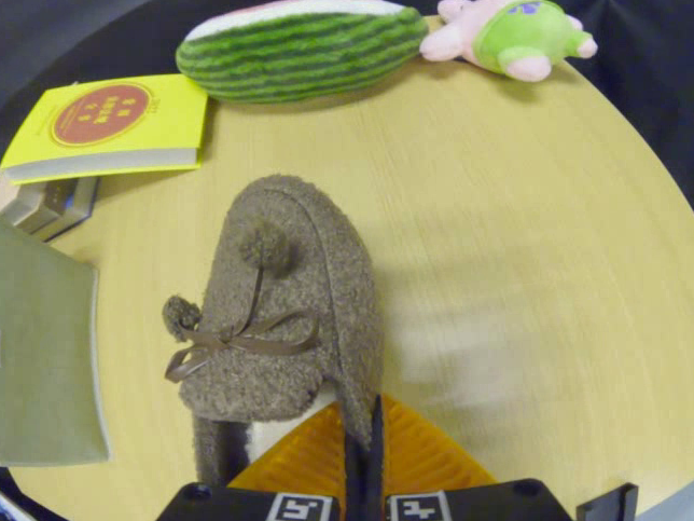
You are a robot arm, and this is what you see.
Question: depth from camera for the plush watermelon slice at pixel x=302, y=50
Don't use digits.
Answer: Twenty-eight centimetres

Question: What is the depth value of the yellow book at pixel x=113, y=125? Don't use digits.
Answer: Thirty-one centimetres

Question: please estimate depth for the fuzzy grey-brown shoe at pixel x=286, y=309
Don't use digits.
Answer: Thirteen centimetres

